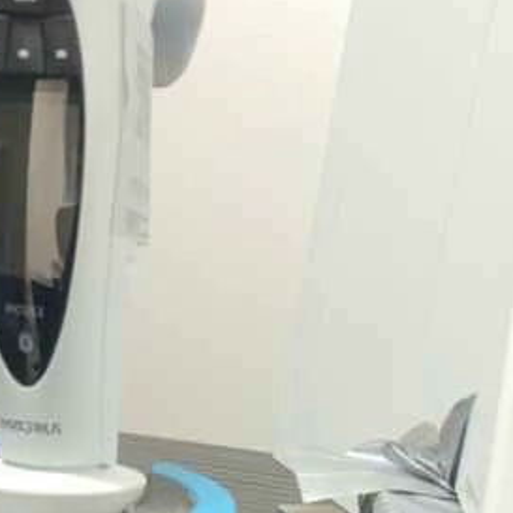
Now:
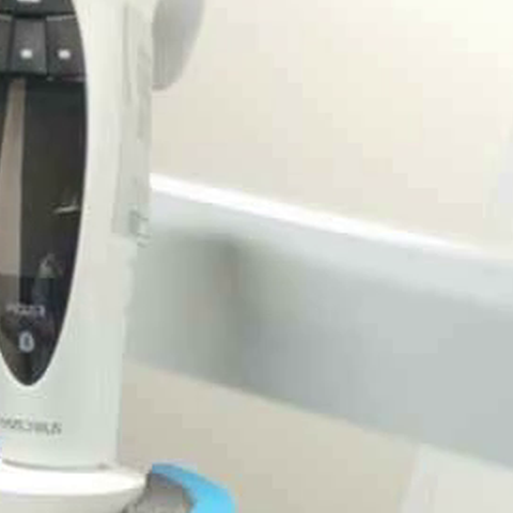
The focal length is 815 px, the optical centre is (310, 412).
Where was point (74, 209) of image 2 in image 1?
moved
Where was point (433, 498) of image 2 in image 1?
[335, 226]
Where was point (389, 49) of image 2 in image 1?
out of view
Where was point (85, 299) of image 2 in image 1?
moved
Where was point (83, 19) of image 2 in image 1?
moved
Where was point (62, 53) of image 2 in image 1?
moved
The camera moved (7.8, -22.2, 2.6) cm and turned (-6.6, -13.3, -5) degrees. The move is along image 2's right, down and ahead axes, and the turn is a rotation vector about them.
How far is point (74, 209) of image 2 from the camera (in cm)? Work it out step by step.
Match in image 1: it moved, so can't triangulate
Estimated depth ≈ 11.4 cm
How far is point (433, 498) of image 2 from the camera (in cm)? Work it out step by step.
Match in image 1: (335, 226)
Lens distortion: small
With the camera's turn undone = (335, 226) rotated by (6.6, 13.3, 5) degrees = (556, 126)
Disparity in y = 126 - 498 = -372 px
Pixels from centre = 126 - 412 = -286 px
Depth = (focal length * move down - pixels from centre * move ahead) / disparity = (815 * (-22.2) - (-286) * 2.6) / (-372) = (-18093 - (-743.6)) / (-372) = -17349.4 / (-372) = 46.6 cm
